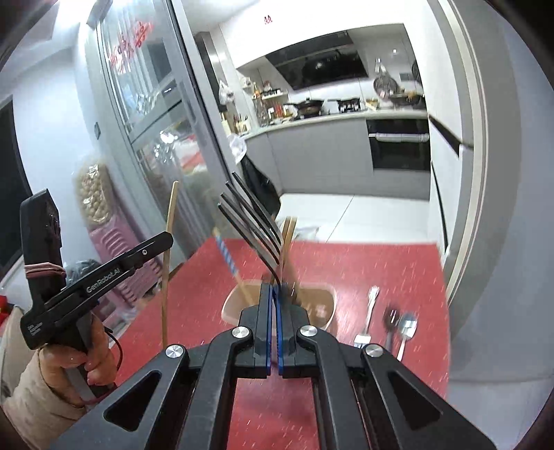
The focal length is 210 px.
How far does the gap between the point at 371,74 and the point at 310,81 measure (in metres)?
0.67

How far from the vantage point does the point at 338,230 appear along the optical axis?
1.58 meters

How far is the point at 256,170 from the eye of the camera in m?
1.02

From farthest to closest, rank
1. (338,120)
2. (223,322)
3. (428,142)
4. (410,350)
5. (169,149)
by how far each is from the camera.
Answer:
(338,120)
(428,142)
(169,149)
(223,322)
(410,350)

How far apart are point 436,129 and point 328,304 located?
89.6 cm

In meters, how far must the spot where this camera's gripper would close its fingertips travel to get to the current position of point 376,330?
0.29

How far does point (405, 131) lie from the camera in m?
1.28

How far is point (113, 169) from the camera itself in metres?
1.14

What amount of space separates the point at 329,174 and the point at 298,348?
6.771 ft

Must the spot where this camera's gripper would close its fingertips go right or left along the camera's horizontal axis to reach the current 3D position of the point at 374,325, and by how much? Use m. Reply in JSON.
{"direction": "right", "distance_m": 0.183}

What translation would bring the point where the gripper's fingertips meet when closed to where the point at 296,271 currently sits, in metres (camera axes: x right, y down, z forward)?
(0.060, 0.050, 0.385)

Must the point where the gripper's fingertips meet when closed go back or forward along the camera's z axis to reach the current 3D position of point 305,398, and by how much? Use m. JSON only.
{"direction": "forward", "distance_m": 0.128}

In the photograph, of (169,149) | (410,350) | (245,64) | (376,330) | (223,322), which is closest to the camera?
(410,350)

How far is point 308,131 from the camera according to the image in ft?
5.89

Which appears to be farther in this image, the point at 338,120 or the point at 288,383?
the point at 338,120

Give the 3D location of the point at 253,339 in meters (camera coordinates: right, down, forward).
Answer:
(-0.007, 0.042, 0.081)

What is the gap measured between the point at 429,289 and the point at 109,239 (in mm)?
1700

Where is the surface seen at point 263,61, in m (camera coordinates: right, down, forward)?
(-0.094, -1.959, 1.785)

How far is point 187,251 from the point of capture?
125.0 cm

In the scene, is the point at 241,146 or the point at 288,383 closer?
the point at 288,383

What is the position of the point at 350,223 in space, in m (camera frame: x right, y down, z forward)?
(0.621, -0.107, 1.600)

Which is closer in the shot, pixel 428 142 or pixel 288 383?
pixel 288 383

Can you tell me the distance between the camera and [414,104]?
1186 mm

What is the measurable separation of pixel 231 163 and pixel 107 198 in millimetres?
1163

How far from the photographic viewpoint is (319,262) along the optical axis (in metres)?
0.52

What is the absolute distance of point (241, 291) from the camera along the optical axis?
0.32 m

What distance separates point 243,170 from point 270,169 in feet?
4.40
